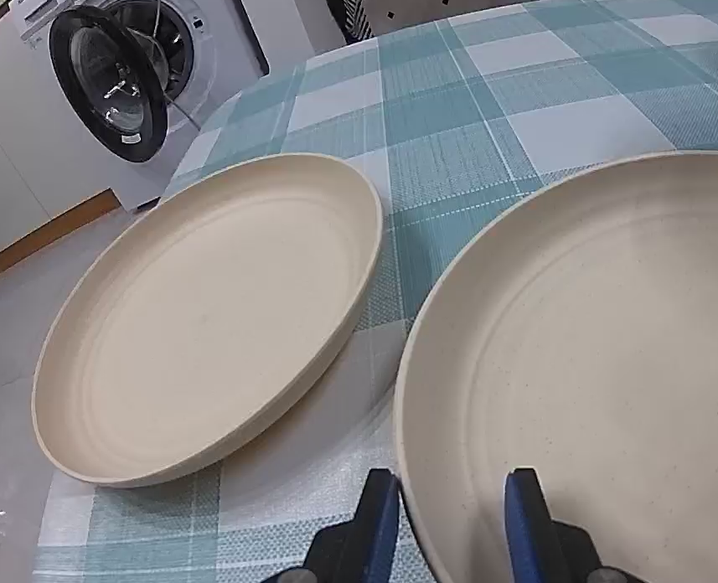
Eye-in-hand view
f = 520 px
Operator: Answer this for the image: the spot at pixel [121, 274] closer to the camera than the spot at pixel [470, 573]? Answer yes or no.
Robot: No
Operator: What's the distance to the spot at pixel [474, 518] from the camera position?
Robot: 12.4cm
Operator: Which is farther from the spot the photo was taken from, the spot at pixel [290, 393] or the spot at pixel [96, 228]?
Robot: The spot at pixel [96, 228]
